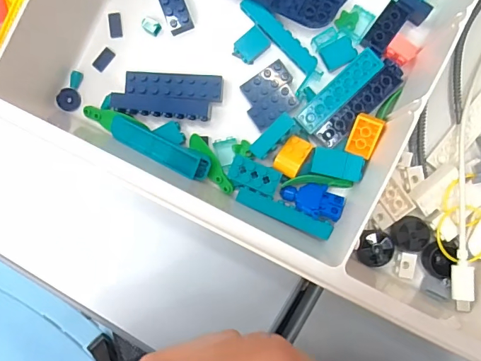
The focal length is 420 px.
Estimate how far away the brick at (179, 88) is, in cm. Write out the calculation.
Opposite edges: (125, 83), (222, 89)
Real size ≈ 6.4 cm
Size in pixels = √((222 − 125)² + (89 − 83)²) = 97 px
Depth = focal length × real size / size in pixels = 420 × 6.4 / 97 = 27.7 cm
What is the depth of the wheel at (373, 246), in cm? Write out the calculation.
Opposite edges: (356, 250), (394, 250)
Real size ≈ 2.4 cm
Size in pixels = 394 − 356 = 38 px
Depth = focal length × real size / size in pixels = 420 × 2.4 / 38 = 26.5 cm
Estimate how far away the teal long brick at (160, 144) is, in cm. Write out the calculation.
Opposite edges: (111, 126), (208, 172)
Real size ≈ 6.9 cm
Size in pixels = √((208 − 111)² + (172 − 126)²) = 107 px
Depth = focal length × real size / size in pixels = 420 × 6.9 / 107 = 27.1 cm
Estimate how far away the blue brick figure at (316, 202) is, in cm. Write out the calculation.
Opposite edges: (281, 188), (341, 214)
Real size ≈ 4.1 cm
Size in pixels = √((341 − 281)² + (214 − 188)²) = 65 px
Depth = focal length × real size / size in pixels = 420 × 4.1 / 65 = 26.5 cm
